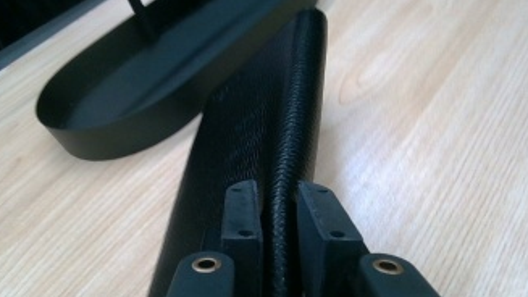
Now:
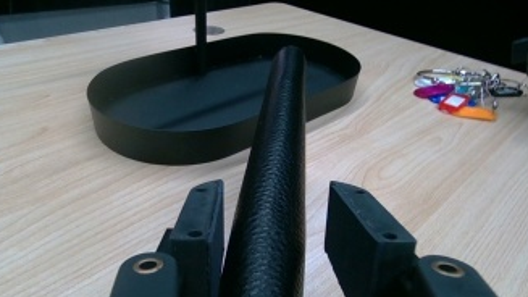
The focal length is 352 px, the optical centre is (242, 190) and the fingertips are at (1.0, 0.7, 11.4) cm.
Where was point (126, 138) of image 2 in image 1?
[90, 141]
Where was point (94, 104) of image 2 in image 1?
[46, 122]
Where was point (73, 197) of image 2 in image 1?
[51, 220]
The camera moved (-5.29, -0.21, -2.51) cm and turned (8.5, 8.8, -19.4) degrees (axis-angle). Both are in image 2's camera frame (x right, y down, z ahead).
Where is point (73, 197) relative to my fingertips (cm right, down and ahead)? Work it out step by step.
Same point in image 1: (51, 220)
Lens distortion: small
Corrected for the turn = (51, 220) rotated by (-8.5, -8.8, 19.4) degrees = (-36, 195)
Parallax in x = -36 − 73 = -109 px
Pixels from centre = -36 − 242 = -278 px
Depth = (focal length × move right − pixels from centre × move ahead) / parallax = (352 × (-5.29) − (-278) × (-2.51)) / (-109) = (-1862.08 − 697.78) / (-109) = -2559.86 / (-109) = 23.5 cm
Right of the camera = (x − centre x) × depth / focal length = (73 − 242) × 23.5 / 352 = -11.3 cm
Down from the camera = (y − centre y) × depth / focal length = (197 − 190) × 23.5 / 352 = 0.5 cm
From the fingertips = (right, down, depth) − fingertips = (-11.3, 0.5, 23.5) − (1.0, 0.7, 11.4) = (-12.3, -0.2, 12.1) cm
Between the fingers? no
